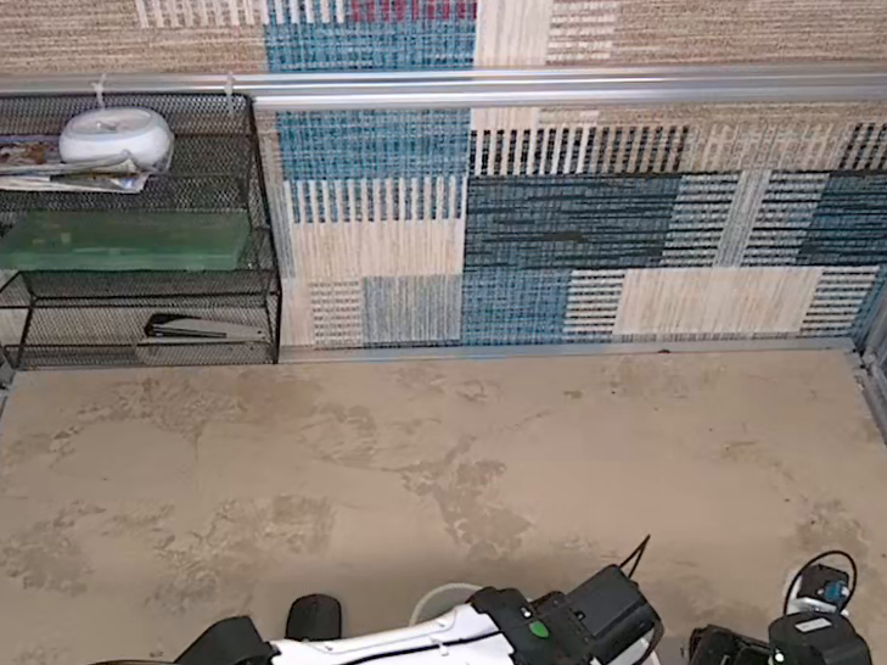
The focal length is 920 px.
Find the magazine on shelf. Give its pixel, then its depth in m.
(17, 161), 0.935 m
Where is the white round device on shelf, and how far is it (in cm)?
(139, 141), 89.9 cm
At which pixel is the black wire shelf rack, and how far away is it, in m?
(80, 233), 0.998 m
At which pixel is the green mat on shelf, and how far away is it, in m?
(60, 242), 0.998 m
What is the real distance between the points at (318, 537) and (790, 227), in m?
0.689
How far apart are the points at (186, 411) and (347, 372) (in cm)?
21.4
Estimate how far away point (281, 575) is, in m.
1.034
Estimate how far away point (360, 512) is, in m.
1.080
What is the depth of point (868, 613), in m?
0.984
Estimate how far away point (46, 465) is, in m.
1.121
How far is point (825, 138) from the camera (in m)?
1.035
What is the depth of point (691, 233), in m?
1.141
